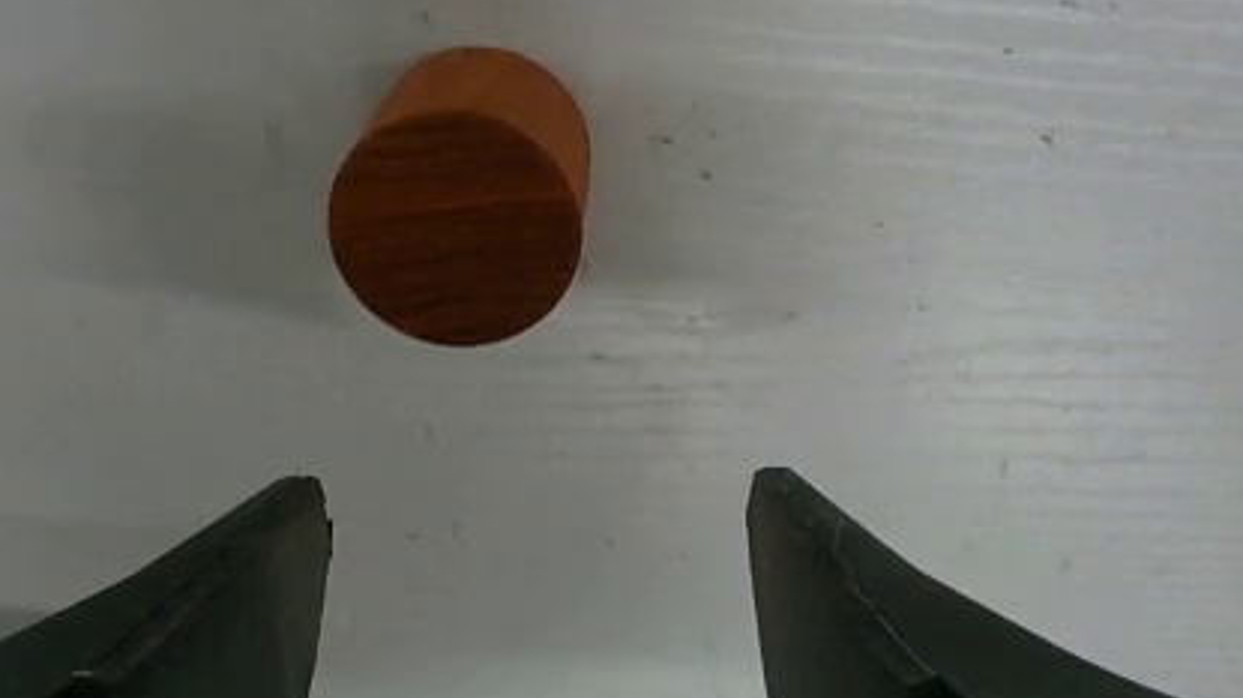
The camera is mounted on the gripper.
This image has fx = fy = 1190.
Side to side, the width of the orange cylinder is about 0.028 m.
The estimated depth of the orange cylinder from the camera is 0.131 m.
